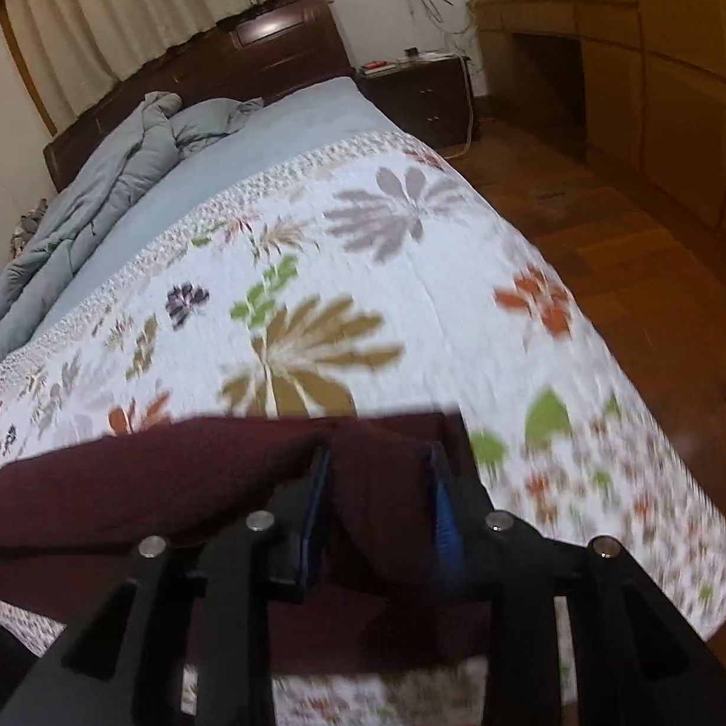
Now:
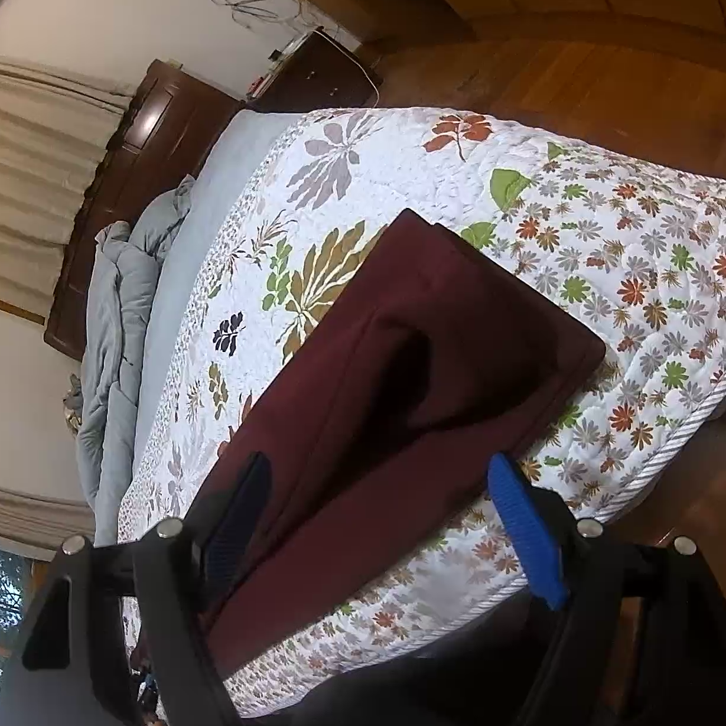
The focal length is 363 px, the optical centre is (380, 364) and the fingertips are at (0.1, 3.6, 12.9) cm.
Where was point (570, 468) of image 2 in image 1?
[428, 692]
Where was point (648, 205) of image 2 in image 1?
[648, 535]
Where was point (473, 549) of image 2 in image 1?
[309, 698]
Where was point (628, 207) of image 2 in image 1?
[632, 529]
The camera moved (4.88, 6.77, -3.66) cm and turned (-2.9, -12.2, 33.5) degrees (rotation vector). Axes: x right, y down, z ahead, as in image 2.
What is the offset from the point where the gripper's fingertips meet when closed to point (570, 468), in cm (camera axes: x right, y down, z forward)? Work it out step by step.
In image 1: (428, 692)
Lens distortion: too large to triangulate
Estimated depth ≈ 16.1 cm
Right of the camera ≈ 9.7 cm
Down from the camera ≈ 5.3 cm
Offset = (right, down, depth) - fingertips = (9.7, 5.3, 16.1) - (0.1, 3.6, 12.9) = (9.6, 1.7, 3.2) cm
Is that point where the fingertips would close? no
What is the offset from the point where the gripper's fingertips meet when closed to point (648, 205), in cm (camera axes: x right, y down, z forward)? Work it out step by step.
In image 1: (648, 535)
Lens distortion: too large to triangulate
Estimated depth ≈ 14.1 cm
Right of the camera ≈ 14.4 cm
Down from the camera ≈ -8.5 cm
Offset = (right, down, depth) - fingertips = (14.4, -8.5, 14.1) - (0.1, 3.6, 12.9) = (14.3, -12.1, 1.2) cm
Is that point where the fingertips would close? no
